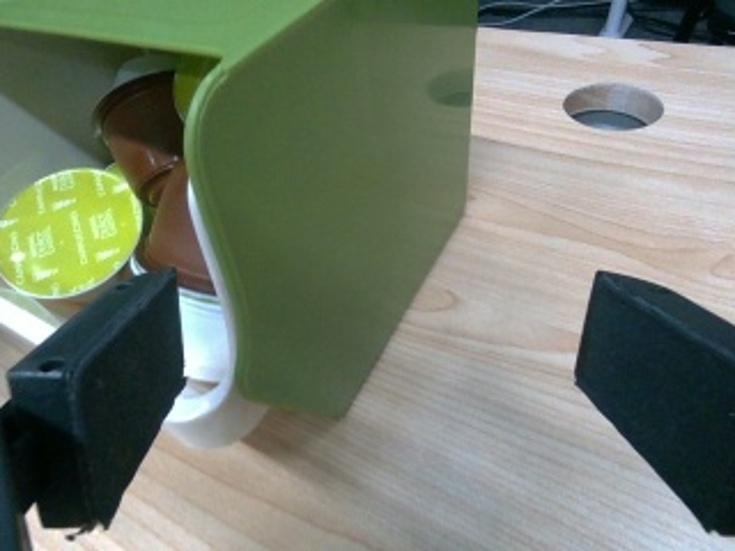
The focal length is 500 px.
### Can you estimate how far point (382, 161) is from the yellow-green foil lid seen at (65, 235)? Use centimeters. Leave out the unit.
11

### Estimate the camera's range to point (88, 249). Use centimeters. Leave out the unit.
16

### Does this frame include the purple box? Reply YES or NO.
NO

